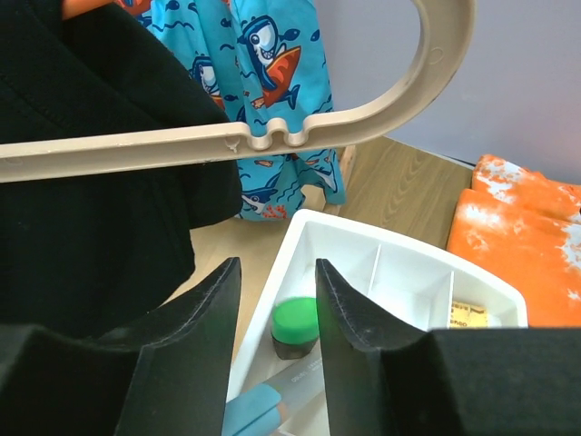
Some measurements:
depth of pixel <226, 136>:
13.3 centimetres
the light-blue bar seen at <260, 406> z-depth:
16.5 centimetres
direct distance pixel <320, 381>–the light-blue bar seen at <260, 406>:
5.7 centimetres
